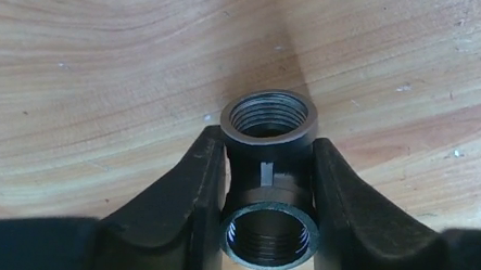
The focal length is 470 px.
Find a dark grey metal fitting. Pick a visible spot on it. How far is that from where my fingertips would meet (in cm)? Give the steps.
Where the fingertips would meet: pixel (272, 143), depth ≈ 14.9 cm
Dark grey metal fitting: pixel (270, 234), depth ≈ 12.2 cm
Ahead = object depth - fingertip depth = 12.2 - 14.9 = -2.7 cm
Right of the fingertips ≈ 0.0 cm
Down from the fingertips ≈ 2.1 cm
Straight-line distance = sqrt(ahead^2 + right^2 + down^2) = sqrt((-2.7)^2 + 0.0^2 + 2.1^2) = 3.4 cm
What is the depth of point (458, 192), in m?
0.167
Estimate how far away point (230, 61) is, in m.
0.145
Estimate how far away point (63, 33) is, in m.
0.143
